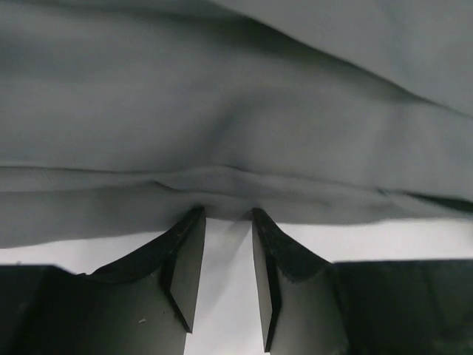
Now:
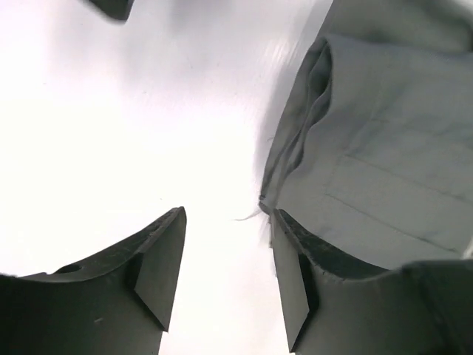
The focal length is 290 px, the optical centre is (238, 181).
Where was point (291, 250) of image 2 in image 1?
on the gripper
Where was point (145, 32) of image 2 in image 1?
out of view
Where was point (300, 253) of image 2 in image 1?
on the gripper
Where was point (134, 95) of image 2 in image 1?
out of view
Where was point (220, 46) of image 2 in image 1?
out of view
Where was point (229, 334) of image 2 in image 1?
out of view
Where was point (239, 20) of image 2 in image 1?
out of view
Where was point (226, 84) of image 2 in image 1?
out of view
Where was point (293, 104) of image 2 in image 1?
out of view
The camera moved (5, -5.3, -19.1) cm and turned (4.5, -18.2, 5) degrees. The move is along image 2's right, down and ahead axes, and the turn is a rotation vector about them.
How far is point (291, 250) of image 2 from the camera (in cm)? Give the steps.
In image 1: it moves with the camera, so can't triangulate
Depth by eye ≈ 9.0 cm
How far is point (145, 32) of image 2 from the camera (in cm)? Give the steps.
In image 1: out of view, so can't triangulate
Depth by eye ≈ 29.2 cm
